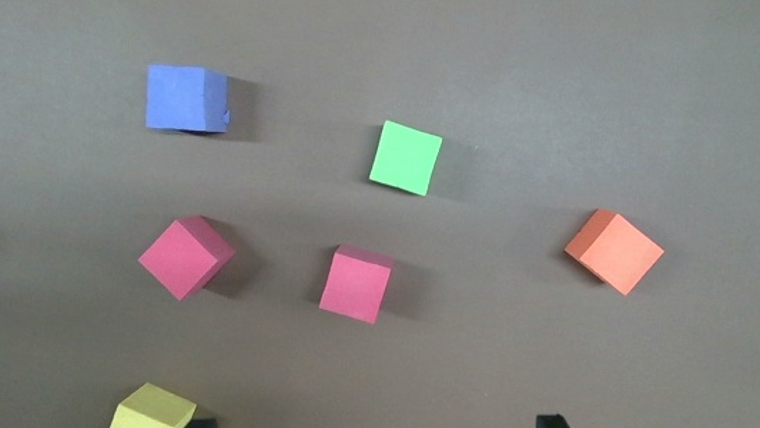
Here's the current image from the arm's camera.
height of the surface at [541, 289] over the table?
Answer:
0.0 centimeters
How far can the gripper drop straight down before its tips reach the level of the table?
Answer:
43.2 centimeters
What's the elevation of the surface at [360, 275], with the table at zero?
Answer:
6.0 centimeters
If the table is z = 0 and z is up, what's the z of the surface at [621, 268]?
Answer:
6.0 centimeters
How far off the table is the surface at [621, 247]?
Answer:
6.0 centimeters
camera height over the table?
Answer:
58.7 centimeters
